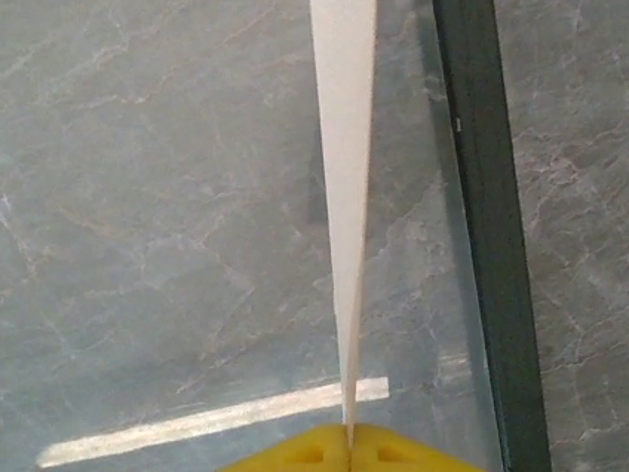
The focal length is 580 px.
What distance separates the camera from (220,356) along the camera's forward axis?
0.707 ft

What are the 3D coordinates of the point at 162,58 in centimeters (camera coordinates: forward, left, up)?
(18.7, 4.8, 5.6)

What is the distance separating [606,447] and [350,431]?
17.5 centimetres

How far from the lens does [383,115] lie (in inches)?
7.33

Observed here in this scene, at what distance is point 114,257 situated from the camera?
20.7cm

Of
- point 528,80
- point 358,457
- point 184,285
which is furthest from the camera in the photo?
point 184,285

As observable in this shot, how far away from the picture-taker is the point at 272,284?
0.206 m

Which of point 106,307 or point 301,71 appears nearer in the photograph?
point 301,71

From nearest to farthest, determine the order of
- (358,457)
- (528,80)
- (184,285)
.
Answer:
(358,457) → (528,80) → (184,285)

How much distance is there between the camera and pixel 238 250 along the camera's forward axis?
0.666 ft

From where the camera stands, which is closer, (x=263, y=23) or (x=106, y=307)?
(x=263, y=23)

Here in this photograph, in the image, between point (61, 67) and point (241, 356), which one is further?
point (241, 356)

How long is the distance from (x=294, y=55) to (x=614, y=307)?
0.461 feet

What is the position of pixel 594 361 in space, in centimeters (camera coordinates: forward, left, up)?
(20.5, -10.2, -4.6)

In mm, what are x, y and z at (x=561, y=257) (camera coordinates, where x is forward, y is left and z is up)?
(195, -85, -7)

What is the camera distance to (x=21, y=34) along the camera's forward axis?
18.8cm

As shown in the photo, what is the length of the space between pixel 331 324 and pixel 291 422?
0.043m

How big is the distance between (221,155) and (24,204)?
2.80 inches

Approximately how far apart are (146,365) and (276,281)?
60 millimetres

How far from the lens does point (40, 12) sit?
0.609 ft

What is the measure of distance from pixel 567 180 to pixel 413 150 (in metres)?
0.053

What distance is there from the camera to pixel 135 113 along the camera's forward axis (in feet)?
0.631

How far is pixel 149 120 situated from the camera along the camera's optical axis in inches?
7.58
